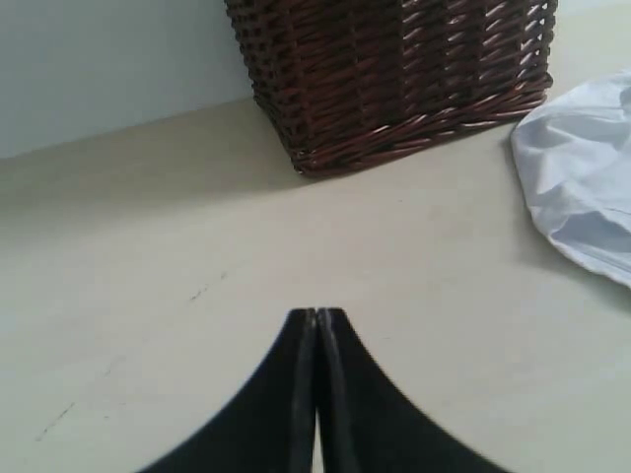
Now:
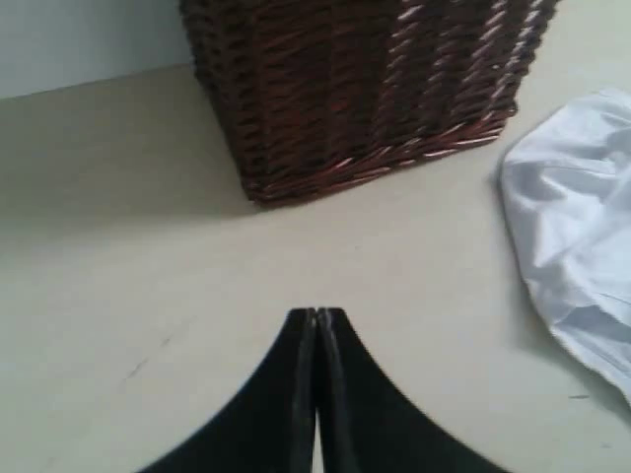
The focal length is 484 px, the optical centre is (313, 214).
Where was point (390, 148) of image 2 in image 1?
[425, 116]
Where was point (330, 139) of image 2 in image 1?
[363, 101]
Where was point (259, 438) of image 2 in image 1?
on the gripper
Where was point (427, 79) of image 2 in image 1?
[447, 38]
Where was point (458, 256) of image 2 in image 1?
[500, 199]
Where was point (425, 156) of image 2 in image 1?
[463, 126]
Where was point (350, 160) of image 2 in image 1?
[386, 127]
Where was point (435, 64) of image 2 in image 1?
[450, 23]
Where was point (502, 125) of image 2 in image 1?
[538, 98]
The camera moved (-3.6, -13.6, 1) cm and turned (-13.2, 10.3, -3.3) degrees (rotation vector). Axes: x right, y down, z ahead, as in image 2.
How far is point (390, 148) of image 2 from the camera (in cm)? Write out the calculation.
In image 1: (425, 116)
Lens distortion: small
Without the rotation = (425, 116) rotated by (13.2, -10.3, 3.3) degrees = (350, 1)
Parallax in y = 1 - 148 = -147 px
Pixels from centre = 1 - 214 = -213 px
Depth = (focal length * move down - pixels from centre * move ahead) / parallax = (484 * (-13.6) - (-213) * 1) / (-147) = (-6582.4 - (-213)) / (-147) = -6369.4 / (-147) = 43.3 cm
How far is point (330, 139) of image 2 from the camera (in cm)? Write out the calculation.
In image 1: (363, 101)
Lens distortion: small
Without the rotation = (363, 101) rotated by (13.2, -10.3, 3.3) degrees = (286, -24)
Parallax in y = -24 - 139 = -163 px
Pixels from centre = -24 - 214 = -238 px
Depth = (focal length * move down - pixels from centre * move ahead) / parallax = (484 * (-13.6) - (-238) * 1) / (-163) = (-6582.4 - (-238)) / (-163) = -6344.4 / (-163) = 38.9 cm
